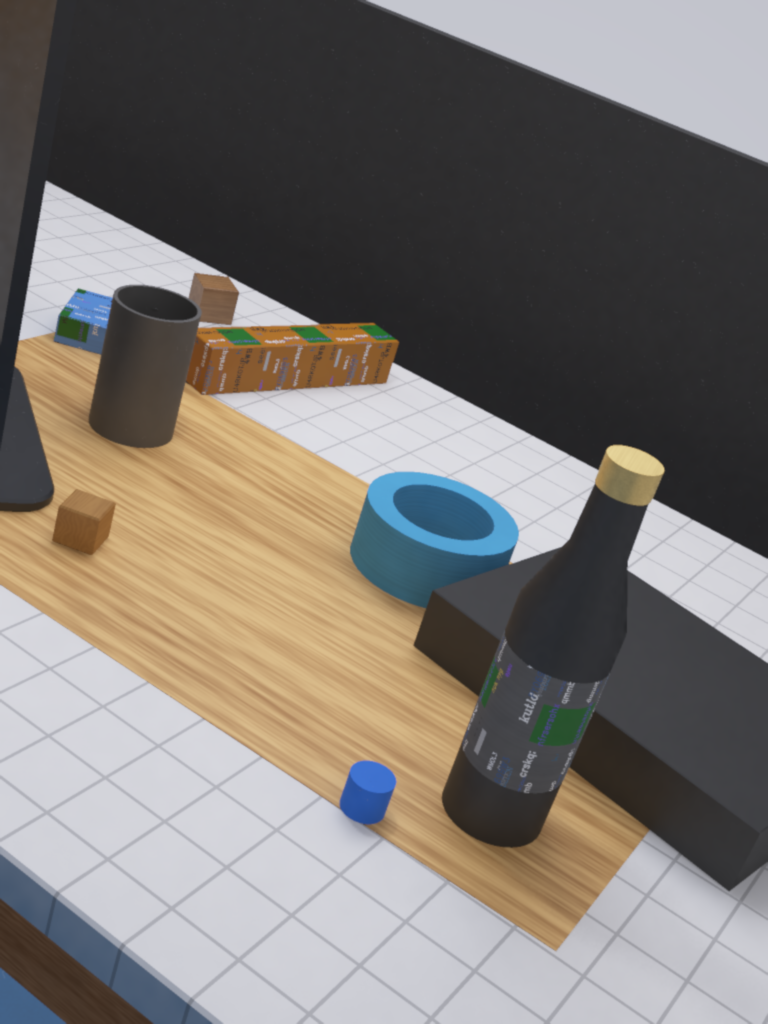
How far away from the viewer does the spot at (719, 608) sit? Answer: 43.0 inches.
Looking at this photo, is the cylinder at pixel (367, 792) or the cube at pixel (83, 522) farther from where the picture was taken? Answer: The cube.
From this vantage point, how far off is the spot at (172, 1001)? Answer: 24.6 inches.
Measured from the camera, is the spot at (97, 307) farther than the bottle at pixel (552, 664)? Answer: Yes.
Could you estimate how far the spot at (107, 431) is from the camera? Answer: 41.3 inches.
What's the depth to the spot at (110, 405)? Answer: 40.9 inches.
The spot at (126, 397) closer than 60 inches to the lens? Answer: Yes.
How far do you reckon the cube at pixel (83, 522) is from the bottle at pixel (552, 664)? Answer: 13.5 inches.
